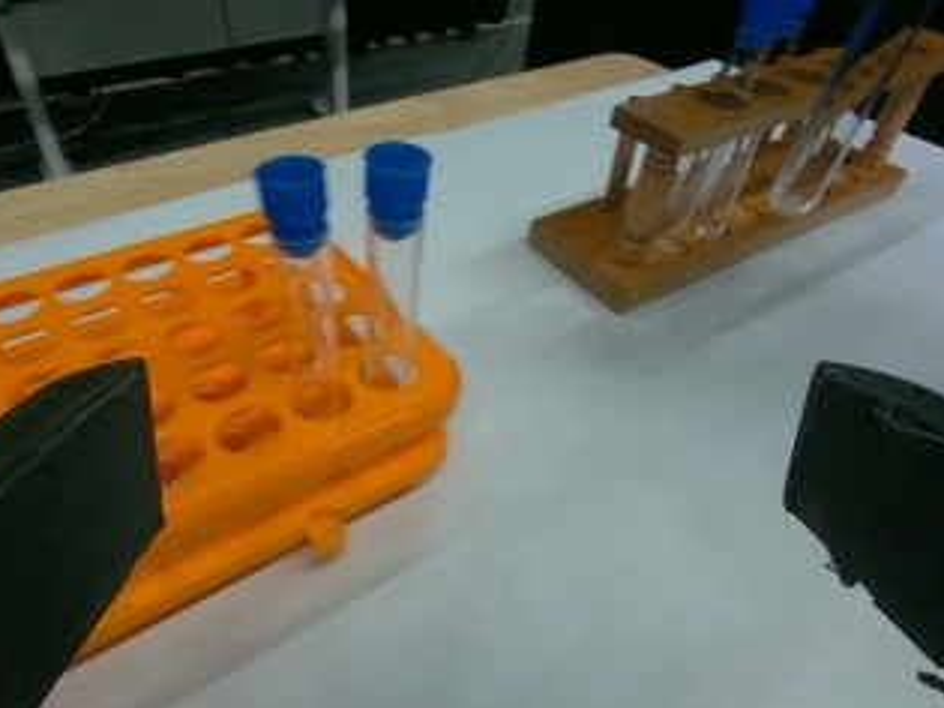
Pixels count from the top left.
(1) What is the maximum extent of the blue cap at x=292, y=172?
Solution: about 23 mm
